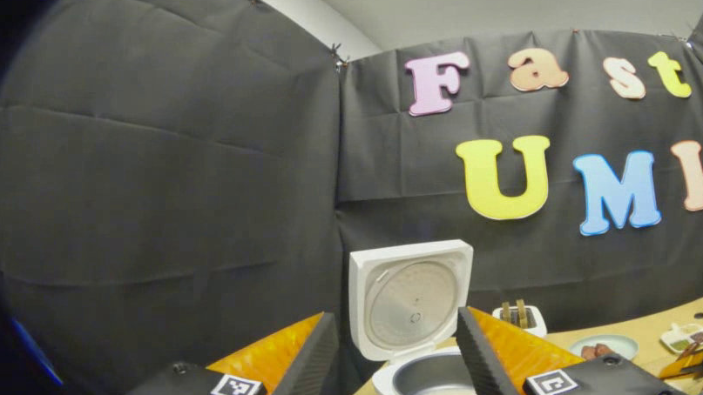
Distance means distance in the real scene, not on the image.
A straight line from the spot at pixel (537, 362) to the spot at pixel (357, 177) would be 113.3 cm long.
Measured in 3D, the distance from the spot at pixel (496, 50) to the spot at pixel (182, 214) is 136.0 cm.
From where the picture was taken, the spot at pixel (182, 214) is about 64.1 cm away.
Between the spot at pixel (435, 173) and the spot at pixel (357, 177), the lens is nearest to the spot at pixel (435, 173).
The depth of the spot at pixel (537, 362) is 6.9 cm.
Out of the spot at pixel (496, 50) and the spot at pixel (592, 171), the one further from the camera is the spot at pixel (496, 50).
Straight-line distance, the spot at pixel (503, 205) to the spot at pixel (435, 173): 28.8 cm.
